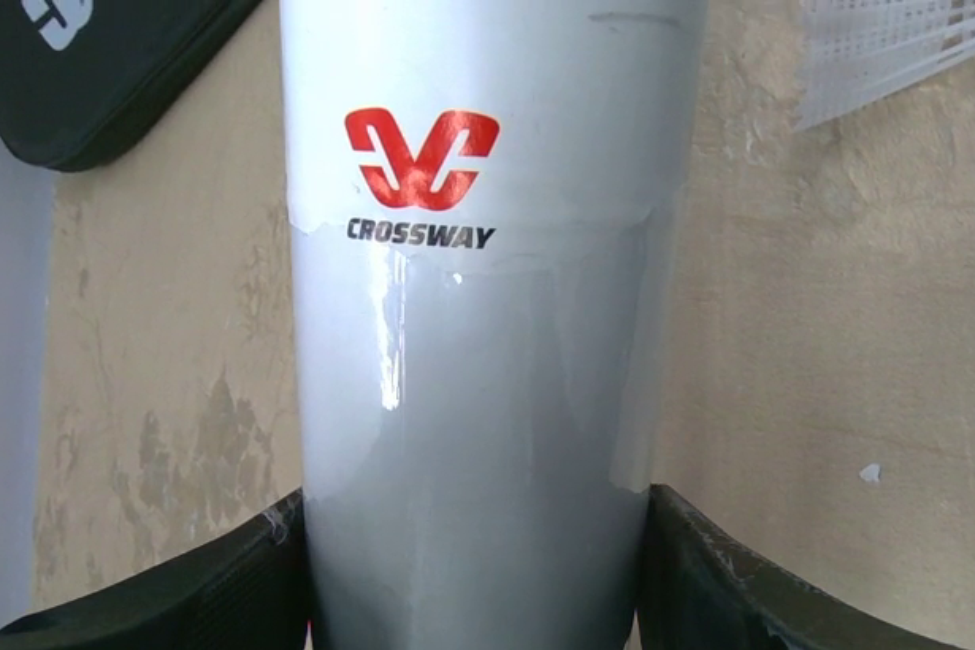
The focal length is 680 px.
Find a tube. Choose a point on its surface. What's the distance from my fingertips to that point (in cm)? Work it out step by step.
Where the fingertips would meet: pixel (494, 502), depth ≈ 14.8 cm
Tube: pixel (489, 114), depth ≈ 8.6 cm
Forward = object depth − fingertip depth = 8.6 − 14.8 = -6.2 cm
Right of the fingertips ≈ 0.3 cm
Down from the fingertips ≈ -5.9 cm
Straight-line distance = √(forward² + right² + down²) = √((-6.2)² + 0.3² + (-5.9)²) = 8.6 cm
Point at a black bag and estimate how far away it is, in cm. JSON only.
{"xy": [87, 64], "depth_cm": 44.3}
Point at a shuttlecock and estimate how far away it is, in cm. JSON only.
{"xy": [882, 43], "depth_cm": 19.9}
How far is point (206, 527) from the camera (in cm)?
38.9
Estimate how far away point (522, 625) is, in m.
0.107
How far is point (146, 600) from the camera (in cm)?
8.3
